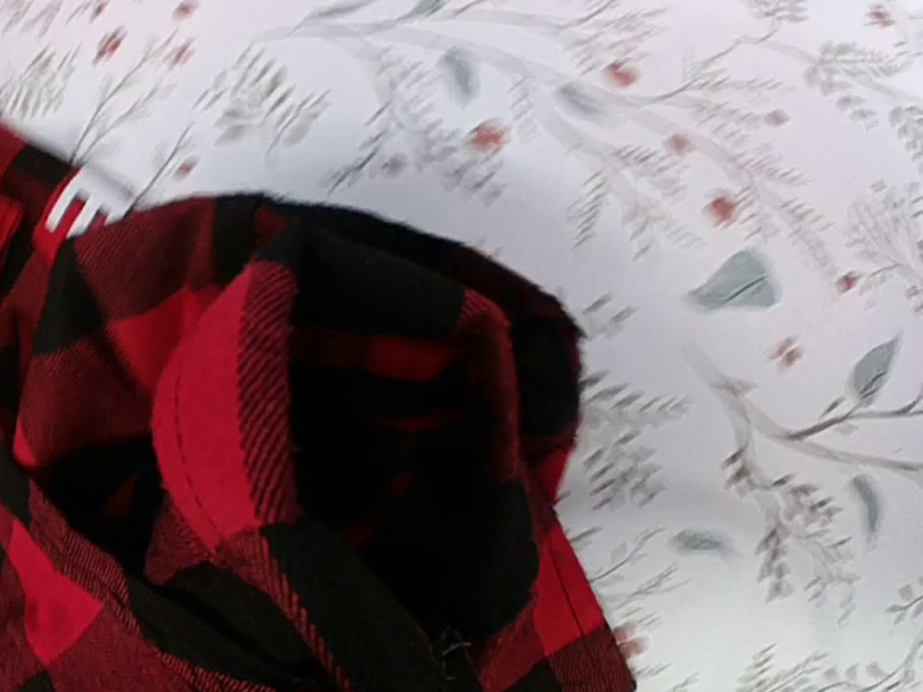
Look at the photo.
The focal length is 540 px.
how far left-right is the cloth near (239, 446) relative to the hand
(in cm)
Should be 2.7 cm left.
